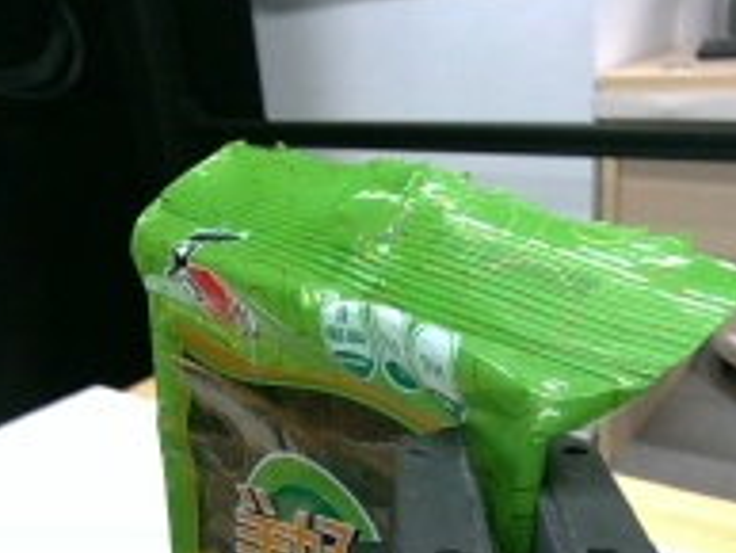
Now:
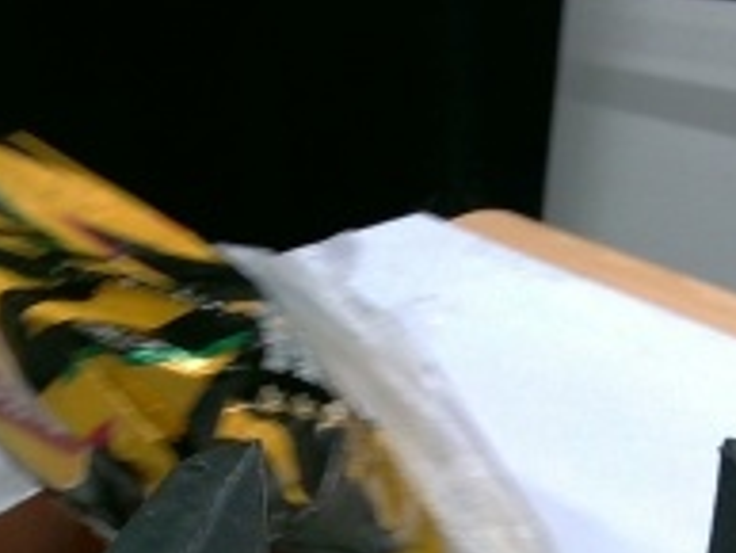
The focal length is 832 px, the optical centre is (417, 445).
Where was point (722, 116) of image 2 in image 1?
hidden
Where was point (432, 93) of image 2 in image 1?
hidden
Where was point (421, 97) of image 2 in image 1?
hidden
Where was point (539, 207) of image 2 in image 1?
hidden
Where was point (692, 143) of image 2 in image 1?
hidden
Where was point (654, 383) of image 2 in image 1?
hidden
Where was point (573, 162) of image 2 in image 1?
hidden
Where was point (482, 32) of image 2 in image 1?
hidden
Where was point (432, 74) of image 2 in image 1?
hidden
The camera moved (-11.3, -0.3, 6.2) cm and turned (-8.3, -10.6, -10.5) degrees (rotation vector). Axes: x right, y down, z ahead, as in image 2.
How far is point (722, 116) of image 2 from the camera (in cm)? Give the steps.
In image 1: hidden, so can't triangulate
Estimated depth ~ 138.7 cm
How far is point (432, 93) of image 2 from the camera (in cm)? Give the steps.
In image 1: hidden, so can't triangulate
Estimated depth ~ 150.7 cm
